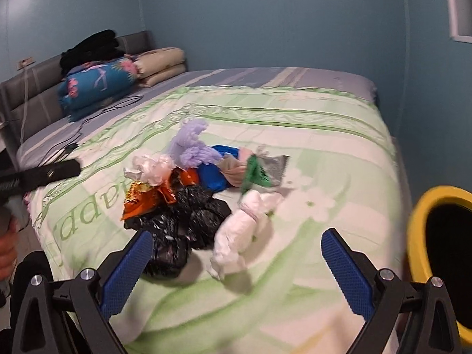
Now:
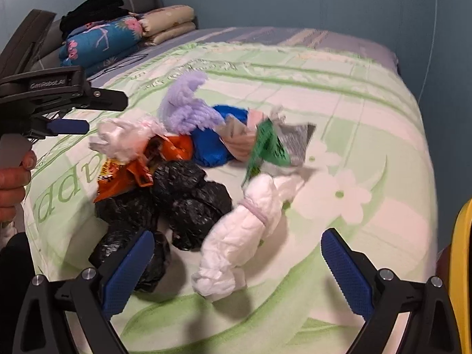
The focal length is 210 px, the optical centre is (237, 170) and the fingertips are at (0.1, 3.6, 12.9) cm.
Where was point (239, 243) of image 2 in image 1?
[239, 232]
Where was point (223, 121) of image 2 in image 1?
[222, 157]
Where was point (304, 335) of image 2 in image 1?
[291, 298]
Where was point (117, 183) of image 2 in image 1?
[142, 205]
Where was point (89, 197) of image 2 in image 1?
[111, 219]
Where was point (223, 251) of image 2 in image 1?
[229, 238]
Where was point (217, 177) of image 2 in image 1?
[219, 197]
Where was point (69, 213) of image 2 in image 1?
[92, 232]
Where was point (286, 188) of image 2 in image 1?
[270, 201]
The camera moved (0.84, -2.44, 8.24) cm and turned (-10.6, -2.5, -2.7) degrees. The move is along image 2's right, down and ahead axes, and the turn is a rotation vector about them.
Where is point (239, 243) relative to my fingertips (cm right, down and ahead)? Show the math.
Match in image 1: (239, 232)
Lens distortion: small
With the camera's turn undone = (239, 232) rotated by (10.6, 2.5, 2.7) degrees = (246, 192)
Disparity in y = 192 − 243 = -51 px
Pixels from centre = 192 − 170 = 22 px
Depth = (focal length × move down − pixels from centre × move ahead) ÷ disparity = (210 × (-2.44) − 22 × 8.24) ÷ (-51) = (-512.4 − 181.28) ÷ (-51) = -693.68 ÷ (-51) = 13.6 cm
Right of the camera ≈ 0.1 cm
Down from the camera ≈ 5.0 cm
From the fingertips = (right, down, depth) − fingertips = (0.1, 5.0, 13.6) − (0.1, 3.6, 12.9) = (0.0, 1.4, 0.7) cm
Is that point where the fingertips would close? maybe
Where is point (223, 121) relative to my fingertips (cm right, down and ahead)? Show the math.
Match in image 1: (222, 157)
Lens distortion: small
With the camera's turn undone = (222, 157) rotated by (10.6, 2.5, 2.7) degrees = (232, 117)
Disparity in x = 232 − 223 = 9 px, too small to triangulate
Depth ≈ 24.5 cm
Right of the camera = (x − centre x) × depth ÷ focal length = (223 − 237) × 24.5 ÷ 210 = -1.6 cm
Down from the camera = (y − centre y) × depth ÷ focal length = (121 − 170) × 24.5 ÷ 210 = -5.7 cm
From the fingertips = (right, down, depth) − fingertips = (-1.6, -5.7, 24.5) − (0.1, 3.6, 12.9) = (-1.7, -9.3, 11.6) cm
Is that point where the fingertips would close? no
